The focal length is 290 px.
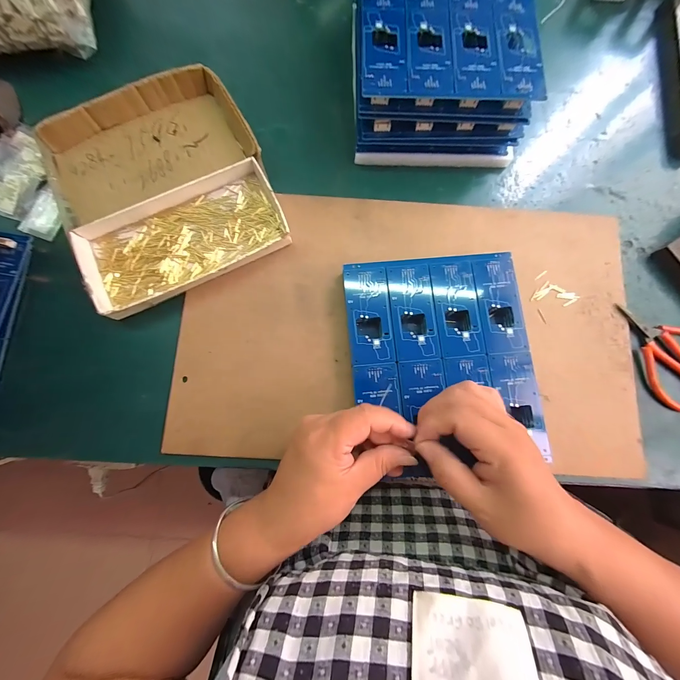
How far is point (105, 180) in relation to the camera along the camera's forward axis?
29.9cm

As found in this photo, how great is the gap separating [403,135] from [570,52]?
0.272m

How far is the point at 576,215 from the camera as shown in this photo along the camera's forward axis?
1.007 ft

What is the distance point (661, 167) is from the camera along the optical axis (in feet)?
1.072

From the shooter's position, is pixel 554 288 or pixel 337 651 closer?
pixel 337 651

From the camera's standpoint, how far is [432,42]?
0.267 m

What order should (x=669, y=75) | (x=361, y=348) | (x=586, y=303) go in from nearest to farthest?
(x=361, y=348)
(x=586, y=303)
(x=669, y=75)

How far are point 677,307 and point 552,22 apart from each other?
36.0 centimetres

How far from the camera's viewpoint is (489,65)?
25.9 cm

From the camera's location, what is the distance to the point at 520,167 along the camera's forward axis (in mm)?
320

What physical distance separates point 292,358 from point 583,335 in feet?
0.956

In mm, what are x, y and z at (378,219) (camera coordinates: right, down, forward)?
(40, -126, 304)

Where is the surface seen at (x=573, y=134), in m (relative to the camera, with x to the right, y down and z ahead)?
(0.264, -0.232, 0.328)

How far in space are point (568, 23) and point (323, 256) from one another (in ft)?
1.395

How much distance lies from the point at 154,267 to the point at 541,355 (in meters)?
0.390

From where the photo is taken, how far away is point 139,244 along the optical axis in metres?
0.291

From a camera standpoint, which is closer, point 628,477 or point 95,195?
point 628,477

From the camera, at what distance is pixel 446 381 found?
0.855 feet

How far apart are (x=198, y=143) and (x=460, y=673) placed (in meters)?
0.451

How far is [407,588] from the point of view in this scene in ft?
0.564

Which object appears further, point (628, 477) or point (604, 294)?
point (604, 294)

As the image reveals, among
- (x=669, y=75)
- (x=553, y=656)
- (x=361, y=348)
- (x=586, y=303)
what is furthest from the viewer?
(x=669, y=75)

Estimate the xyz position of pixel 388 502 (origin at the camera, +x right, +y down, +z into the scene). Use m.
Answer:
(0.046, 0.155, 0.277)
